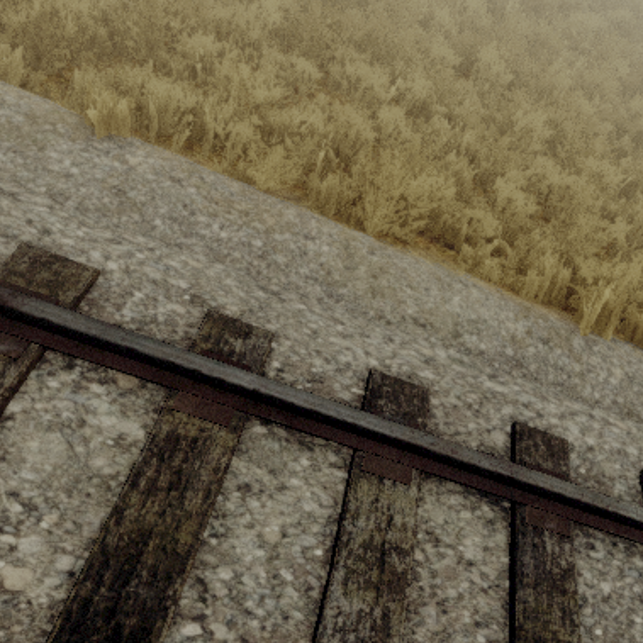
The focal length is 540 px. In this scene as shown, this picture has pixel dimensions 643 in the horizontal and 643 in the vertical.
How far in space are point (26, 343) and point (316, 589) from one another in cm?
178

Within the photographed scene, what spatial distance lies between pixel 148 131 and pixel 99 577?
12.9 feet

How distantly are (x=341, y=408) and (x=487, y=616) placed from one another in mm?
1275

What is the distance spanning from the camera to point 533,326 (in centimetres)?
422

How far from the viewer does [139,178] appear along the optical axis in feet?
13.0

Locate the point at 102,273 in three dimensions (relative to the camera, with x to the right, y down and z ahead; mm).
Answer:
(-1177, -241, 3185)

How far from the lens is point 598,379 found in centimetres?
406

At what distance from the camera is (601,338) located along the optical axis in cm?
450

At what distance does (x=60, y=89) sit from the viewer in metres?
5.13

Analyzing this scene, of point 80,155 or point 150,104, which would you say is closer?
point 80,155

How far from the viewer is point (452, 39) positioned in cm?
763

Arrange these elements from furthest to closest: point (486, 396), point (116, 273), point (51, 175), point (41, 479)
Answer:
point (51, 175) > point (486, 396) > point (116, 273) > point (41, 479)

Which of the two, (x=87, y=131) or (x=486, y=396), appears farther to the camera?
(x=87, y=131)

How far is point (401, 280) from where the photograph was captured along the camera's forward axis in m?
4.10

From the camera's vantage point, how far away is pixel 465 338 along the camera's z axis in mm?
3915

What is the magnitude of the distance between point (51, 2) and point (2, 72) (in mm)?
861

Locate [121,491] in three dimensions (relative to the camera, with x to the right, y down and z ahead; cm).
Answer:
(-85, 75, 242)

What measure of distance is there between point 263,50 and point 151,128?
212 cm

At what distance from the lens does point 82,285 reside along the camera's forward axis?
9.95 ft

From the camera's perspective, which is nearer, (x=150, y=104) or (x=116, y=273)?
(x=116, y=273)

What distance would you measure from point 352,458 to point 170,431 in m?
0.92

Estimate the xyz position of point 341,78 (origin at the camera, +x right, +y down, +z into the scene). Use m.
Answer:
(0.28, -2.75, 6.53)

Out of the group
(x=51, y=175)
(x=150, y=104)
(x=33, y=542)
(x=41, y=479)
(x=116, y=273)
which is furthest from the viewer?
(x=150, y=104)
